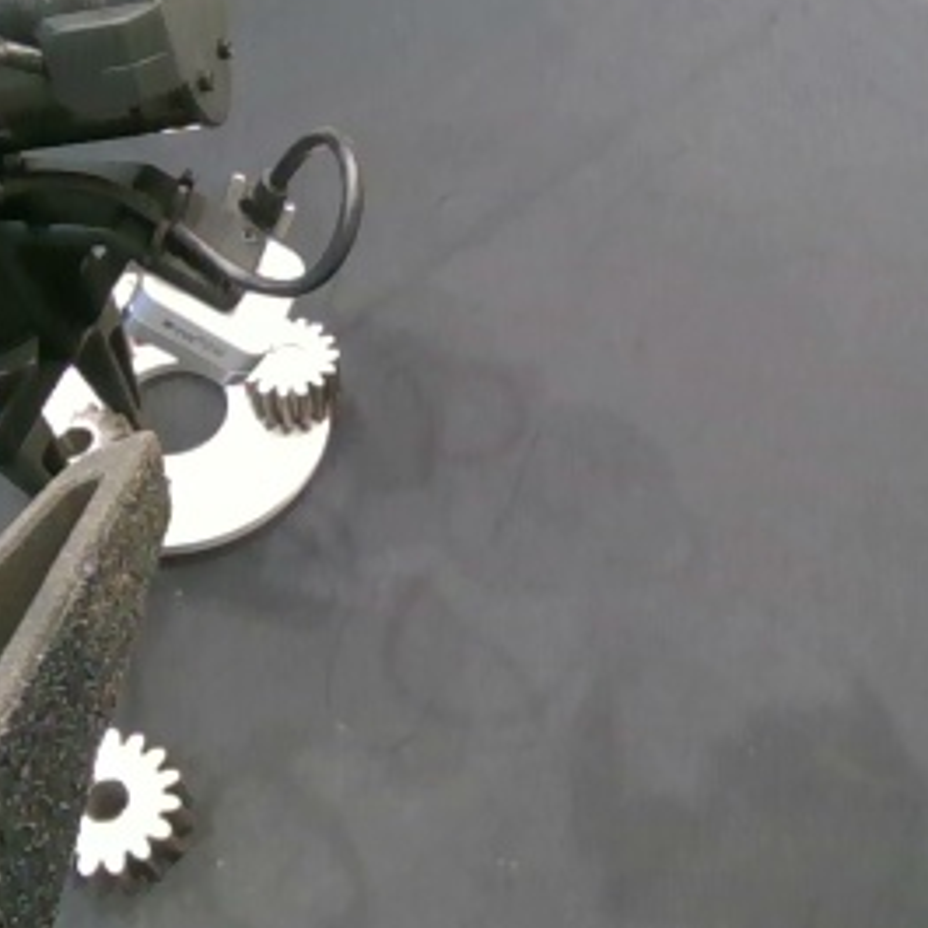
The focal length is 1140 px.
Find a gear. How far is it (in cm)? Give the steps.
Position in the image: (134, 831)
Endpoints: (120, 885), (153, 746)
Size in the image = √((153 - 120)² + (885 - 746)²) = 143 px
Actual size ≈ 4.9 cm
Distance = focal length × actual size / size in the image = 1140 × 4.9 / 143 = 39.1 cm
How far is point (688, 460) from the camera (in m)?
0.51
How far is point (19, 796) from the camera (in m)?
0.09
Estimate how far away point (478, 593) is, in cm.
47.5
